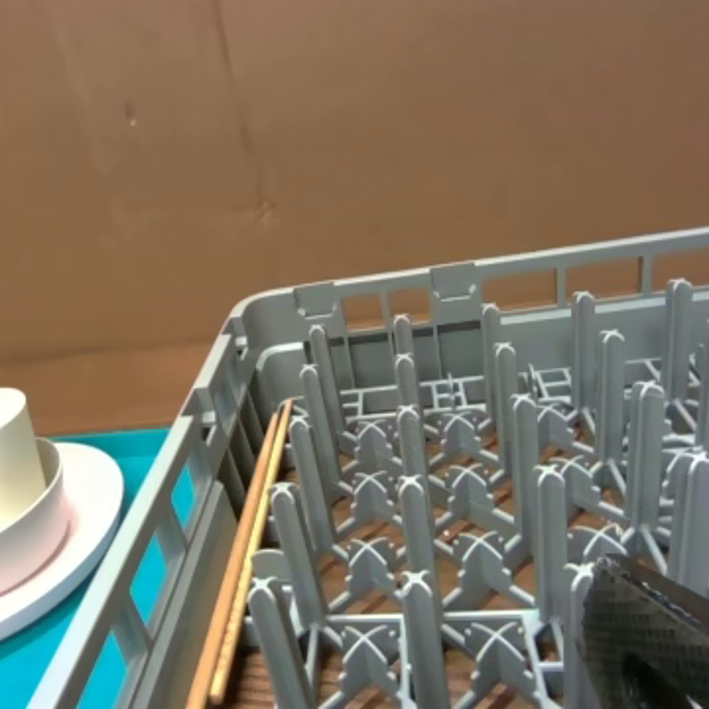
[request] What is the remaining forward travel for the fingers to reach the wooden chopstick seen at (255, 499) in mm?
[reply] Depth-wise, along the approach, the wooden chopstick seen at (255, 499) lies in front of the fingers by 227 millimeters.
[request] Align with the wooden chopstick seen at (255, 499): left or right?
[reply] To grasp the wooden chopstick seen at (255, 499), the jaws have to slide left.
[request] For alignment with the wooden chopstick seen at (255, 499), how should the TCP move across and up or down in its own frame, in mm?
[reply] To line the gripper up with the wooden chopstick seen at (255, 499) in its own frame, it should move 15 millimeters to the left and 158 millimeters down.
